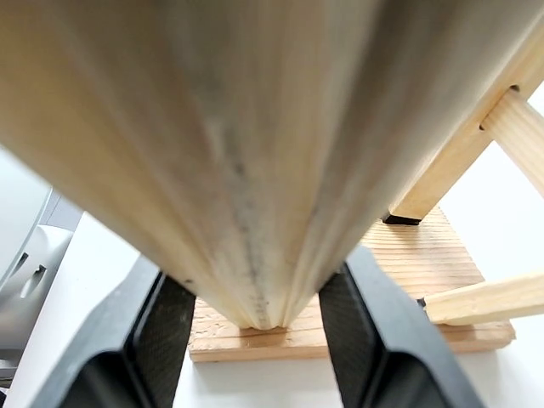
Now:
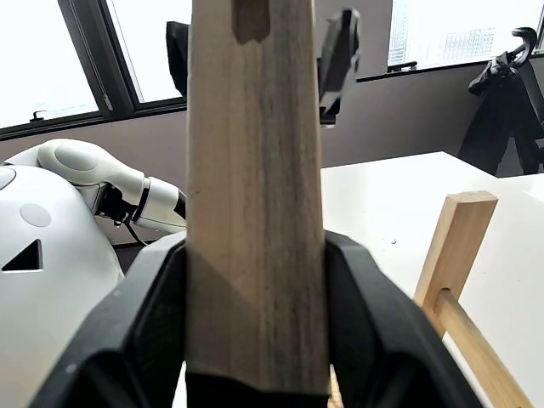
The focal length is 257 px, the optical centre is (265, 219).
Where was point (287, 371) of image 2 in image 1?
moved
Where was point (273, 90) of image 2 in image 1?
moved
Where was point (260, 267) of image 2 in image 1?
moved
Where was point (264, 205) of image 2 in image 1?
moved
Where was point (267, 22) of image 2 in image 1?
moved
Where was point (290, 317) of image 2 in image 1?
moved
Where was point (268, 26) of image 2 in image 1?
moved
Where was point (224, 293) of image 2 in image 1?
moved
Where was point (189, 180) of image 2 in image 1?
moved
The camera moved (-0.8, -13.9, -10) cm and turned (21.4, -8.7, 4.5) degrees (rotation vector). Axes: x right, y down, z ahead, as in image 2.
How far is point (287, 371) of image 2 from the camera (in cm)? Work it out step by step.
Match in image 1: it moved, so can't triangulate
Depth by eye ≈ 7.1 cm
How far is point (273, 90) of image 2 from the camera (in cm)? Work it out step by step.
Match in image 1: it moved, so can't triangulate
Depth by eye ≈ 8.1 cm
